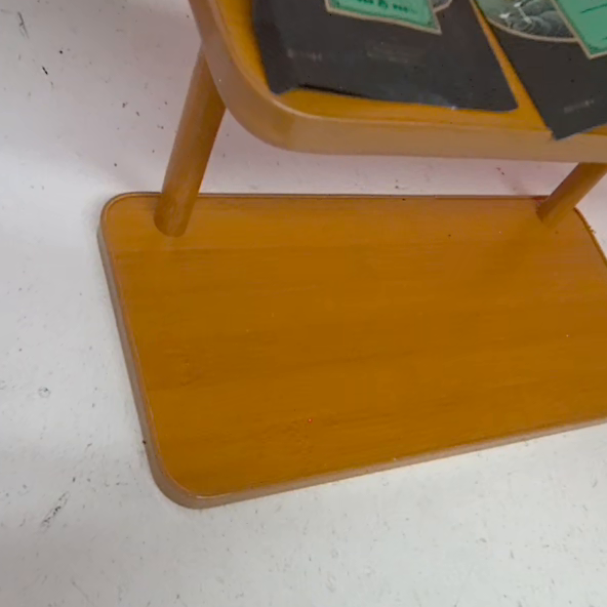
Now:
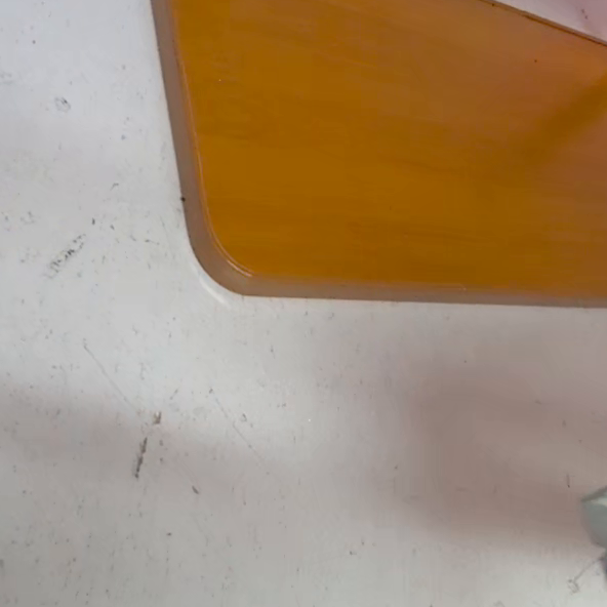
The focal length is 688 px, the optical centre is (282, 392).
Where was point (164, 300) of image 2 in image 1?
[134, 530]
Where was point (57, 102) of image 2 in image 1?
[40, 391]
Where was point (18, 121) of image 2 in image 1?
[11, 415]
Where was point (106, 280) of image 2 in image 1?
[86, 525]
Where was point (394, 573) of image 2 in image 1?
out of view
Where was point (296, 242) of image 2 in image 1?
[237, 458]
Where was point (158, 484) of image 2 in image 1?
out of view
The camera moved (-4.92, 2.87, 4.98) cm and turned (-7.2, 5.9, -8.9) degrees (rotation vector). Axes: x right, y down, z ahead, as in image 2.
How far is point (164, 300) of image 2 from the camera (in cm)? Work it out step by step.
Match in image 1: (134, 530)
Lens distortion: small, but non-square pixels can throw off triangulation
Depth ≈ 19.3 cm
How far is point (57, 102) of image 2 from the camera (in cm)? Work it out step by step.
Match in image 1: (40, 391)
Lens distortion: small, but non-square pixels can throw off triangulation
Depth ≈ 19.4 cm
